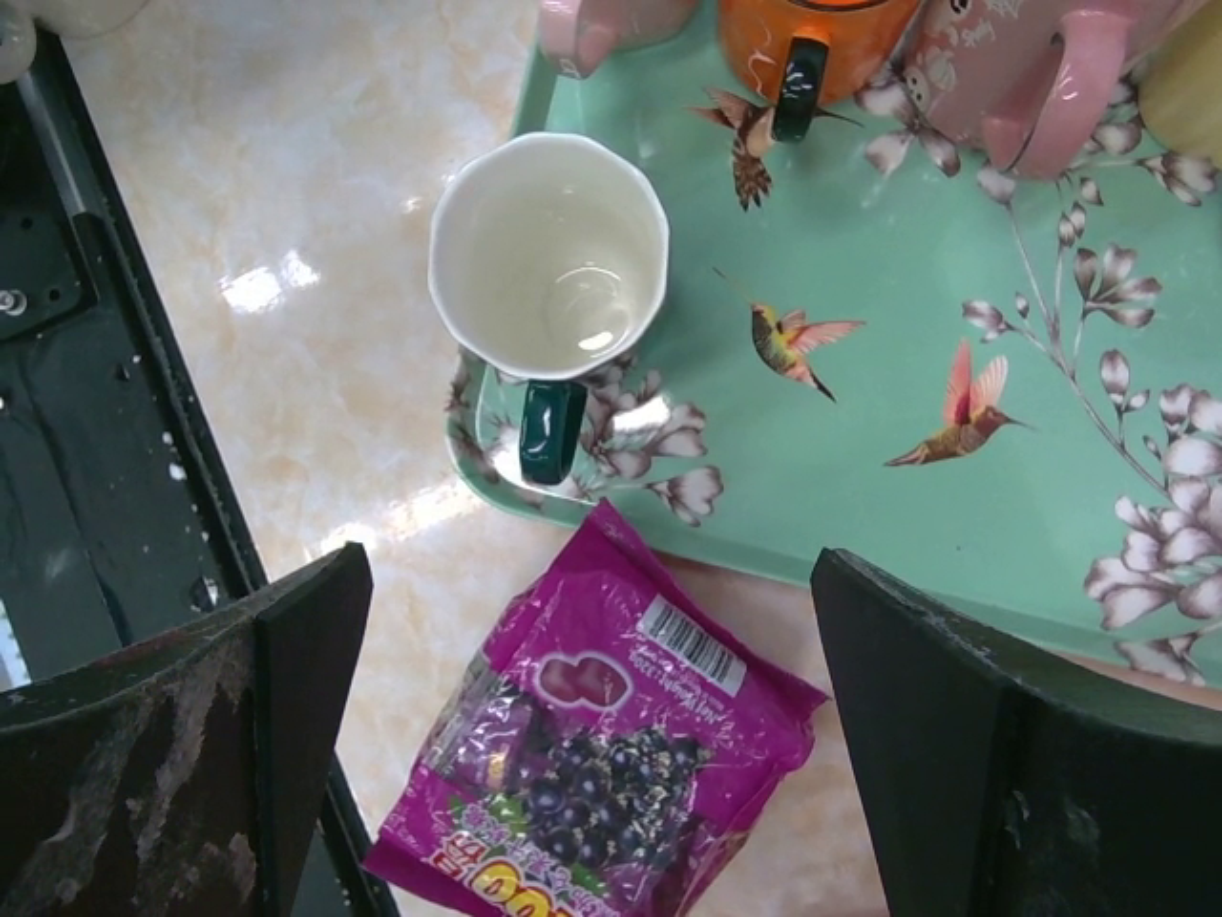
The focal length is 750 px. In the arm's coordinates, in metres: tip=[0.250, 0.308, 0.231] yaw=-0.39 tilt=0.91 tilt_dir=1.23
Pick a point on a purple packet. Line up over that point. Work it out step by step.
Purple packet: at (613, 744)
Where the gripper would land: (621, 527)
Gap right in the image: about -0.002 m
Gap up in the image: about -0.086 m
Image right, in the arm's axes = (cos(yaw), sin(yaw)) = (cos(-0.39), sin(-0.39)) = (0.925, -0.380)
Image up, in the arm's axes = (-sin(yaw), cos(yaw)) = (0.380, 0.925)
Move = gap right * image right + gap up * image up = -0.002 * (0.925, -0.380) + (-0.086) * (0.380, 0.925) = (-0.035, -0.079) m
Goal = tip + move = (0.250, 0.308) + (-0.035, -0.079) = (0.215, 0.229) m
Length of the move = sqrt((-0.035)^2 + (-0.079)^2) = 0.086 m
Lined up already (within 0.02 m)? 0.086 >= 0.02, so no
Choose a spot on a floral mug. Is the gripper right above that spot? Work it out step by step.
Floral mug: at (1016, 77)
Where the gripper would land: (621, 527)
Gap right in the image: about 0.152 m
Gap up in the image: about 0.176 m
Image right, in the arm's axes = (cos(yaw), sin(yaw)) = (cos(-0.39), sin(-0.39)) = (0.925, -0.380)
Image up, in the arm's axes = (-sin(yaw), cos(yaw)) = (0.380, 0.925)
Move = gap right * image right + gap up * image up = 0.152 * (0.925, -0.380) + 0.176 * (0.380, 0.925) = (0.207, 0.105) m
Goal = tip + move = (0.250, 0.308) + (0.207, 0.105) = (0.457, 0.413) m
Length of the move = sqrt(0.207^2 + 0.105^2) = 0.232 m
Lined up (within 0.02 m)? 0.232 >= 0.02, so no
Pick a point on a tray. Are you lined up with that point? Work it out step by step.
Tray: at (1072, 533)
Where the gripper would land: (621, 527)
Gap right in the image: about 0.207 m
Gap up in the image: about -0.002 m
Image right, in the arm's axes = (cos(yaw), sin(yaw)) = (cos(-0.39), sin(-0.39)) = (0.925, -0.380)
Image up, in the arm's axes = (-sin(yaw), cos(yaw)) = (0.380, 0.925)
Move = gap right * image right + gap up * image up = 0.207 * (0.925, -0.380) + (-0.002) * (0.380, 0.925) = (0.191, -0.081) m
Goal = tip + move = (0.250, 0.308) + (0.191, -0.081) = (0.441, 0.227) m
Length of the move = sqrt(0.191^2 + (-0.081)^2) = 0.207 m
Lined up (within 0.02 m)? 0.207 >= 0.02, so no
